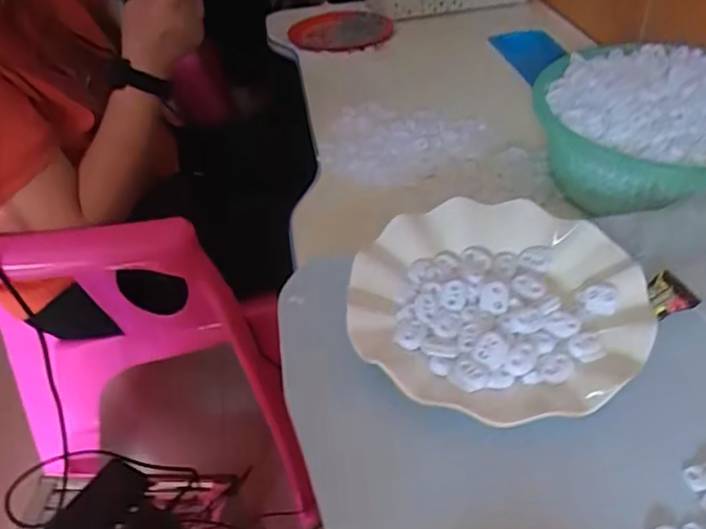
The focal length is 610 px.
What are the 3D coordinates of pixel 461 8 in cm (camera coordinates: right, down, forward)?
(18.1, -42.8, 102.6)

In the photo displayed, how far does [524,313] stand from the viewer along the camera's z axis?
1.227 ft

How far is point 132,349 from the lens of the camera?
871 millimetres

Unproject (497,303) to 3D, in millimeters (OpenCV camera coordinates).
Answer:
(91, 24, 386)

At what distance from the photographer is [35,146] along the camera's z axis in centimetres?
66.2

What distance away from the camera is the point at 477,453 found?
0.33m

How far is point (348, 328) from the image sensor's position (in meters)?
0.36

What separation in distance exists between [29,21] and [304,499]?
80.8 centimetres

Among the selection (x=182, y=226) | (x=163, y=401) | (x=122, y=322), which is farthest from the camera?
(x=163, y=401)

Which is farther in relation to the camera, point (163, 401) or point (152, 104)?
point (163, 401)

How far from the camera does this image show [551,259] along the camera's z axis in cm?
42.3

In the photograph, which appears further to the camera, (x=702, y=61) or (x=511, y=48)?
(x=511, y=48)

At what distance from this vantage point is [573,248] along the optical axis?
1.378 ft

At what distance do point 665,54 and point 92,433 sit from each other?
92.5 centimetres

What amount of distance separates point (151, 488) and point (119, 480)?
1.92 inches

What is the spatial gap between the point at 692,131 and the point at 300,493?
789 millimetres

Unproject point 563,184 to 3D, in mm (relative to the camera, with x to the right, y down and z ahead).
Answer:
(200, -76, 582)

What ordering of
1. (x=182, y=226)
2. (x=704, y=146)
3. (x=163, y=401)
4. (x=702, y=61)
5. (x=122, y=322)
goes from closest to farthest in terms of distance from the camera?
(x=704, y=146) < (x=702, y=61) < (x=182, y=226) < (x=122, y=322) < (x=163, y=401)

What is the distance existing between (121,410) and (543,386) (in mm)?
1081

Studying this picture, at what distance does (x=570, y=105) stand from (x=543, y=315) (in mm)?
261

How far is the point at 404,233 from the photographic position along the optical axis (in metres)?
0.44

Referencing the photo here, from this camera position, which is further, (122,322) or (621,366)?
(122,322)

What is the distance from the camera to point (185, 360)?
43.79 inches
